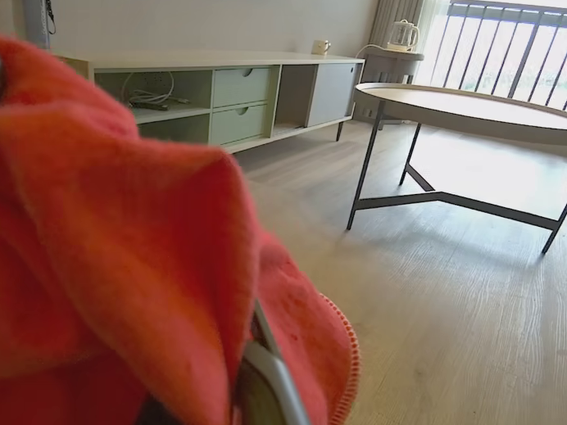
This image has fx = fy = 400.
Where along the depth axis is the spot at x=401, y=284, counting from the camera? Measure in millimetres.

1247 mm.

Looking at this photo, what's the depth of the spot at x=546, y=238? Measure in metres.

1.720 m.

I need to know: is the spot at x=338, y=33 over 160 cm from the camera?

Yes.

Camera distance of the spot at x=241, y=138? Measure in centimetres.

185.1 cm.

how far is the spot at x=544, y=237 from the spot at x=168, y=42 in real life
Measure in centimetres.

171.6 cm.

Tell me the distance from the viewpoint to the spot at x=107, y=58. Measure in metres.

1.294 m.

